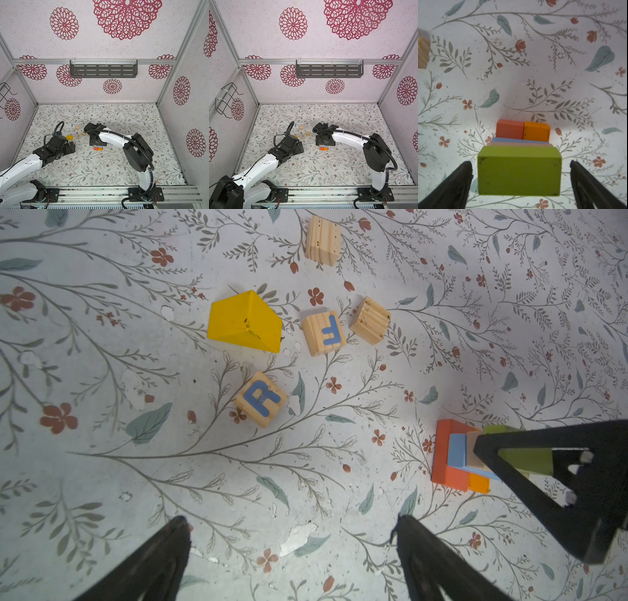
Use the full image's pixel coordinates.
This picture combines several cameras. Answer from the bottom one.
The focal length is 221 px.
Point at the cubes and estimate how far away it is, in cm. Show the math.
Position in the image: (322, 335)
Edge pixels: (305, 337), (341, 327)
Span in pixels = √((341 - 305)² + (337 - 327)²) = 37 px
True span ≈ 3.2 cm
Depth = focal length · true span / span in pixels = 221 · 3.2 / 37 = 19.1 cm
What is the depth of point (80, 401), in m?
0.144
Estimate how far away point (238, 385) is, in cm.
17.6
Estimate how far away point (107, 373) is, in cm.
15.0
